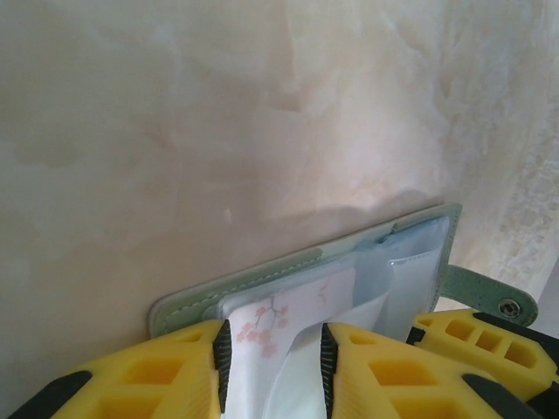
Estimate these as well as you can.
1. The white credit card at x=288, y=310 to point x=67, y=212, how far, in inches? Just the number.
3
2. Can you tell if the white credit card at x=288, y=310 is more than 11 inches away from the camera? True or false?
False.
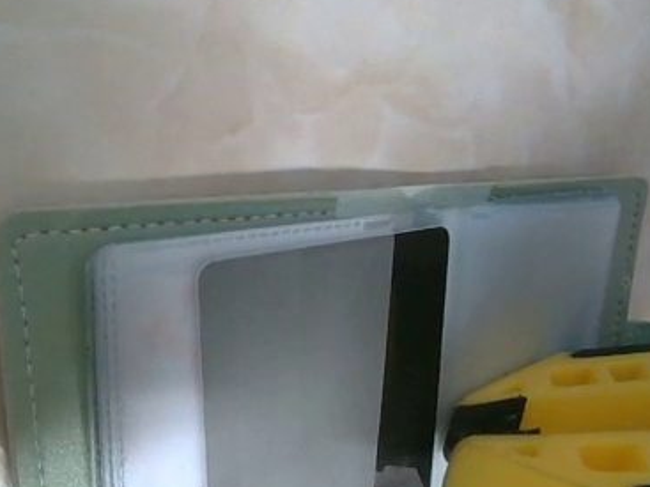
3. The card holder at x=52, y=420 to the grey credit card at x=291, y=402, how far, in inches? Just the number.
2
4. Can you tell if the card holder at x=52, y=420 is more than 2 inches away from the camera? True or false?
True.
